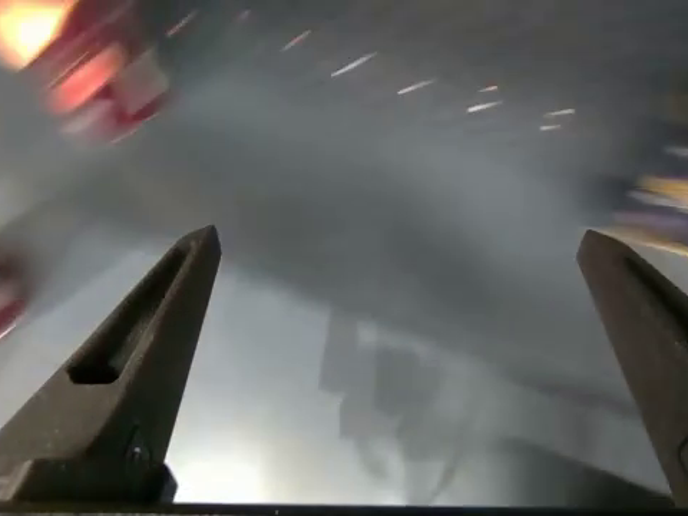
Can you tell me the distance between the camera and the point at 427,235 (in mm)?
331

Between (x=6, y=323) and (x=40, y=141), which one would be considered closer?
(x=6, y=323)

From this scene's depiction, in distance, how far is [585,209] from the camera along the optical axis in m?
0.336

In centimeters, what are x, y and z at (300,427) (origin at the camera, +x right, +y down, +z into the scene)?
(-2.5, 9.9, 27.2)

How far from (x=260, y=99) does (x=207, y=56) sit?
0.073 meters

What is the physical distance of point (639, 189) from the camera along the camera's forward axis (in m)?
0.335

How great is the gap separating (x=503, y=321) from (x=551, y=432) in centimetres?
7.1

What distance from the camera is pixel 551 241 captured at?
325mm

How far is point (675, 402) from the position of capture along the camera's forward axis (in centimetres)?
8.1

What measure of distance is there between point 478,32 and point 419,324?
0.228 metres

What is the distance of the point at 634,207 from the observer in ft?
1.029

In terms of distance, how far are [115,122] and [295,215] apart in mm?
156

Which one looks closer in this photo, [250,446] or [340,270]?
[250,446]

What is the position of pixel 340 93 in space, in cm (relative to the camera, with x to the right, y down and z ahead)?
(-0.3, -13.9, 39.6)

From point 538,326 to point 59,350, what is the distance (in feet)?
0.995

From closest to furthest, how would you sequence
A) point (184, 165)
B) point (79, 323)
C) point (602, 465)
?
point (602, 465) < point (79, 323) < point (184, 165)

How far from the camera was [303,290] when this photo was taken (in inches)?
12.36

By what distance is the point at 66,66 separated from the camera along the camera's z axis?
0.980 feet

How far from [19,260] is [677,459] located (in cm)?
38.0

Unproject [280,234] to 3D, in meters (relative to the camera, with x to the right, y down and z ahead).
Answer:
(-0.045, -0.017, 0.336)

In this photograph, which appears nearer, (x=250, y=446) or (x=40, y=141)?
(x=250, y=446)

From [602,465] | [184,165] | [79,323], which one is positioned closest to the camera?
[602,465]

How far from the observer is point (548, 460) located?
25.8 centimetres
